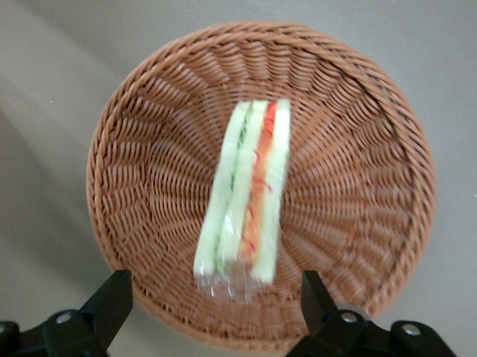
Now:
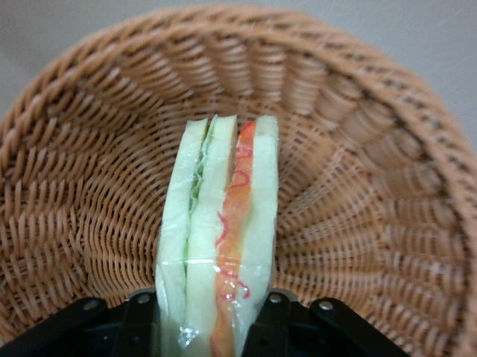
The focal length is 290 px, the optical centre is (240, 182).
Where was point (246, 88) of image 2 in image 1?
[264, 73]
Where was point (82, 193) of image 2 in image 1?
[150, 153]
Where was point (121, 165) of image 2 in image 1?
[178, 131]
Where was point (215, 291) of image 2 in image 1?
[252, 189]
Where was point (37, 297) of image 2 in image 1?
[122, 225]
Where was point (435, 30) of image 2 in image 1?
[395, 29]
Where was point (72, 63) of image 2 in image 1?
[157, 61]
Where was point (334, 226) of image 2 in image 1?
[328, 168]
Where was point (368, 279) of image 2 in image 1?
[354, 207]
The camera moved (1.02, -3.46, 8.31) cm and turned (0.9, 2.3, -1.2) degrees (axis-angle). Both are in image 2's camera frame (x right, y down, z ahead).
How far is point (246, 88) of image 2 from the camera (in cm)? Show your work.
Same point in image 1: (264, 73)
Lens distortion: small
With the camera's turn undone = (264, 73) rotated by (-0.9, -2.3, 1.2) degrees = (254, 79)
Parallax in y = 79 - 88 = -9 px, too small to triangulate
Estimated depth ≈ 16.6 cm
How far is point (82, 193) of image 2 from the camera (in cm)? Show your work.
Same point in image 1: (150, 153)
Lens distortion: small
With the camera's turn undone = (150, 153) rotated by (-0.9, -2.3, 1.2) degrees = (138, 155)
Parallax in x = 138 - 82 = 56 px
Pixels from centre = 138 - 240 = -102 px
Depth = (focal length · move right - pixels from centre · move ahead) / parallax = (290 · 1.02 - (-102) · 8.31) / 56 = (295.8 - (-847.62)) / 56 = 1143.42 / 56 = 20.4 cm
